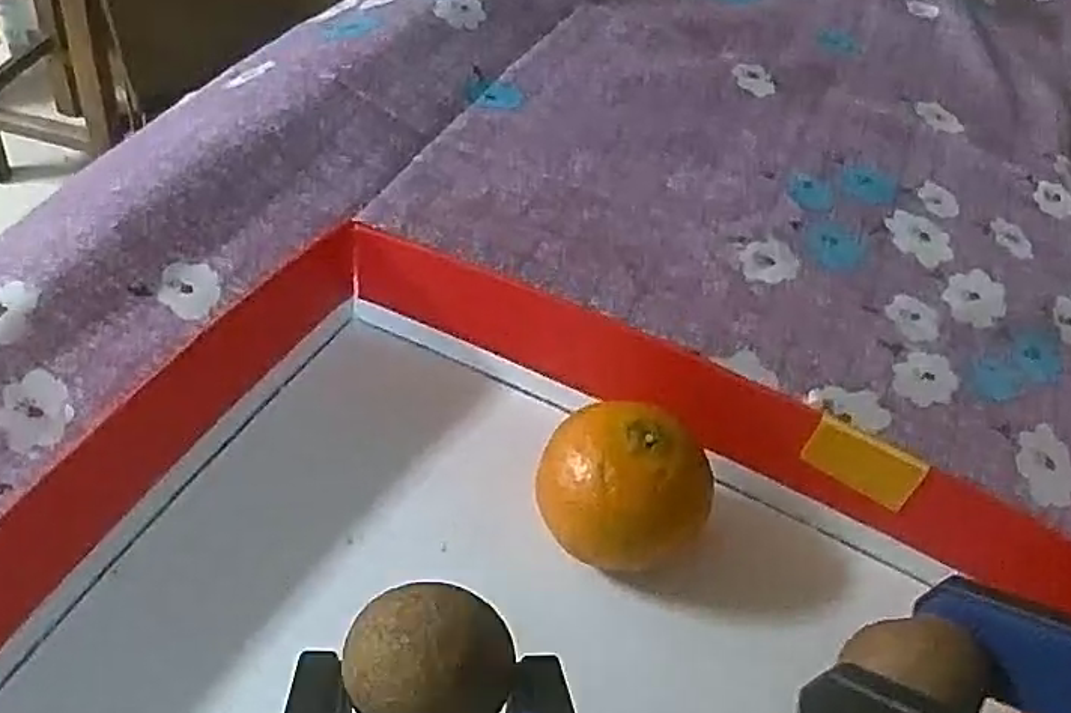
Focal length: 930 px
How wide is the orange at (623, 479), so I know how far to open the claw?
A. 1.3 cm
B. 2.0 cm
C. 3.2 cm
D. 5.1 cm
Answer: C
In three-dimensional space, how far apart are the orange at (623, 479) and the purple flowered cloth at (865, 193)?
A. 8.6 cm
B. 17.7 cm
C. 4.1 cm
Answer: B
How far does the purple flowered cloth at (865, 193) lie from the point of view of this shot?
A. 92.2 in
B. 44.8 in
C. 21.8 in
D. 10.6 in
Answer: D
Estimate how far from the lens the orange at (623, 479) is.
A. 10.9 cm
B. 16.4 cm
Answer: B
